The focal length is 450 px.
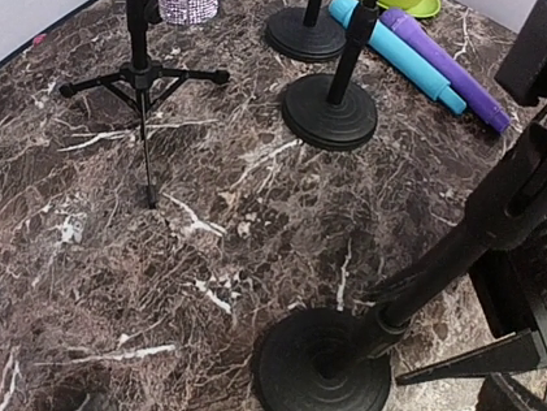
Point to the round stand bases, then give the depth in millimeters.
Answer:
(330, 111), 470 millimeters

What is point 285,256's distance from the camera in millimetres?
393

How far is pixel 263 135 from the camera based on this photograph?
46.3cm

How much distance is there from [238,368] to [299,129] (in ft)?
0.817

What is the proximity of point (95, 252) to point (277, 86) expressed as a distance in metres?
0.277

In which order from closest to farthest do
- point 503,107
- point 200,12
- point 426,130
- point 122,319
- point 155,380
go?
point 200,12 < point 155,380 < point 122,319 < point 426,130 < point 503,107

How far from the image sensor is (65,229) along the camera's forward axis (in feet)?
1.226

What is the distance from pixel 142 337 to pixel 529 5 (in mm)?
846

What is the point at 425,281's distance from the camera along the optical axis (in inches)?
6.91

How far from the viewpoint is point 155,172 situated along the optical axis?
1.380 feet

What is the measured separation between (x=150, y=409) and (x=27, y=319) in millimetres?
125

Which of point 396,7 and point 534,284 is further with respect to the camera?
point 396,7

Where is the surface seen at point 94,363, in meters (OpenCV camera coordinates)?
(-0.140, 0.125, 0.318)

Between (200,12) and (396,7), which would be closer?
(200,12)

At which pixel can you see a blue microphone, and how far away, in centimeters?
[399, 56], 54.0 centimeters

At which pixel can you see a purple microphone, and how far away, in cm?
(447,66), 52.7 cm

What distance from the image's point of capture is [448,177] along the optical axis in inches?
18.47

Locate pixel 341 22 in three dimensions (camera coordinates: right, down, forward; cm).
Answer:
(9.2, -25.0, 57.3)

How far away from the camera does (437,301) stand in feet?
1.270

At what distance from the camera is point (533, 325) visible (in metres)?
0.195
